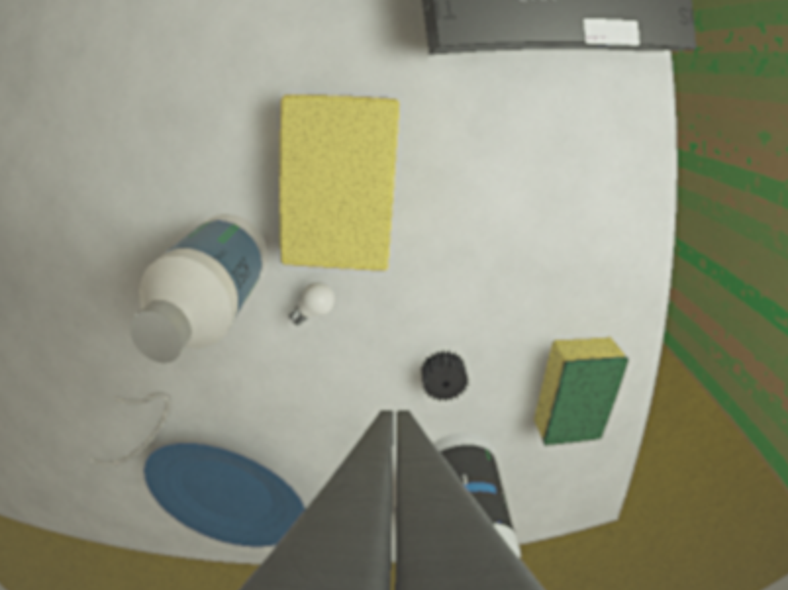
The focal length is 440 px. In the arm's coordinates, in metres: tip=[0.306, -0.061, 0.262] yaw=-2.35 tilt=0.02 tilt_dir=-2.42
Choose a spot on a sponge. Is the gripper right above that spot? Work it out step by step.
Sponge: pixel (338, 181)
Where the gripper would land: (390, 228)
Offset right in the image ≈ -0.030 m
Offset up in the image ≈ 0.040 m
Image right, in the arm's axes = (cos(yaw), sin(yaw)) = (cos(-2.35), sin(-2.35)) = (-0.703, -0.711)
Image up, in the arm's axes = (-sin(yaw), cos(yaw)) = (0.711, -0.703)
Move = offset right × image right + offset up × image up = -0.030 × (-0.703, -0.711) + 0.040 × (0.711, -0.703) = (0.050, -0.007) m
Target = tip + move = (0.306, -0.061) + (0.050, -0.007) = (0.356, -0.068) m
Distance to move = √(0.050² + (-0.007)²) = 0.050 m
Lined up (within 0.02 m)? 0.050 ≥ 0.02, so no
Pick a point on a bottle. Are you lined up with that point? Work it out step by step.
Bottle: pixel (198, 287)
Where the gripper would land: (390, 228)
Offset right in the image ≈ -0.100 m
Offset up in the image ≈ -0.002 m
Image right, in the arm's axes = (cos(yaw), sin(yaw)) = (cos(-2.35), sin(-2.35)) = (-0.703, -0.711)
Image up, in the arm's axes = (-sin(yaw), cos(yaw)) = (0.711, -0.703)
Move = offset right × image right + offset up × image up = -0.100 × (-0.703, -0.711) + (-0.002) × (0.711, -0.703) = (0.069, 0.073) m
Target = tip + move = (0.306, -0.061) + (0.069, 0.073) = (0.375, 0.012) m
Distance to move = √(0.069² + 0.073²) = 0.100 m
Lined up (within 0.02 m)? 0.100 ≥ 0.02, so no
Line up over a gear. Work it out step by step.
Gear: pixel (443, 375)
Where the gripper would land: (390, 228)
Offset right in the image ≈ 0.040 m
Offset up in the image ≈ -0.108 m
Image right, in the arm's axes = (cos(yaw), sin(yaw)) = (cos(-2.35), sin(-2.35)) = (-0.703, -0.711)
Image up, in the arm's axes = (-sin(yaw), cos(yaw)) = (0.711, -0.703)
Move = offset right × image right + offset up × image up = 0.040 × (-0.703, -0.711) + (-0.108) × (0.711, -0.703) = (-0.105, 0.047) m
Target = tip + move = (0.306, -0.061) + (-0.105, 0.047) = (0.201, -0.014) m
Distance to move = √((-0.105)² + 0.047²) = 0.115 m
Lined up already (within 0.02 m)? 0.115 ≥ 0.02, so no
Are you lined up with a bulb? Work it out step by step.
Bulb: pixel (312, 302)
Where the gripper would land: (390, 228)
Offset right in the image ≈ -0.053 m
Offset up in the image ≈ -0.045 m
Image right, in the arm's axes = (cos(yaw), sin(yaw)) = (cos(-2.35), sin(-2.35)) = (-0.703, -0.711)
Image up, in the arm's axes = (-sin(yaw), cos(yaw)) = (0.711, -0.703)
Move = offset right × image right + offset up × image up = -0.053 × (-0.703, -0.711) + (-0.045) × (0.711, -0.703) = (0.005, 0.069) m
Target = tip + move = (0.306, -0.061) + (0.005, 0.069) = (0.311, 0.008) m
Distance to move = √(0.005² + 0.069²) = 0.069 m
Lined up (within 0.02 m)? 0.069 ≥ 0.02, so no
